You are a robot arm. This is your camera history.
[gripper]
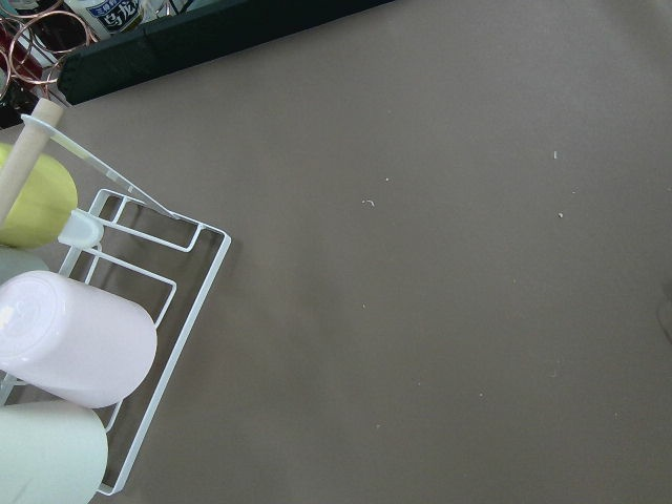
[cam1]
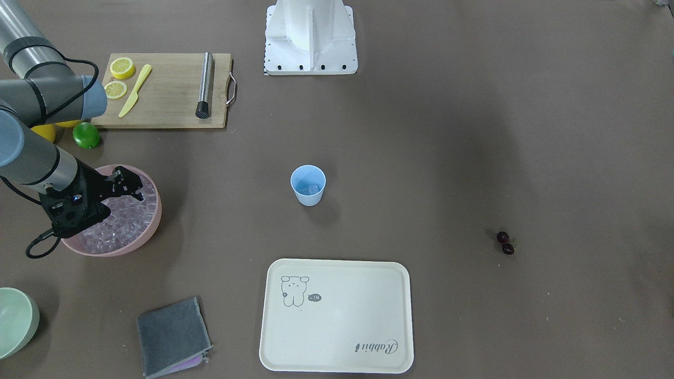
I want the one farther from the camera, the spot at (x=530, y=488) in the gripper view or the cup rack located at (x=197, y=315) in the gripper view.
I'd go with the cup rack located at (x=197, y=315) in the gripper view.
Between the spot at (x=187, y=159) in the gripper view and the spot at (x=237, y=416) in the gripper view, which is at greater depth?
The spot at (x=187, y=159) in the gripper view is further away.
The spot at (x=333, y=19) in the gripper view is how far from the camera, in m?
0.48m, roughly.
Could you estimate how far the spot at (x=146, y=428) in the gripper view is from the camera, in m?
The depth is 0.40m.
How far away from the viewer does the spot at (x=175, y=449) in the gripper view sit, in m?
It's roughly 0.40m from the lens.
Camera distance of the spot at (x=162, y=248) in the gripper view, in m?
Looks like 0.44m.
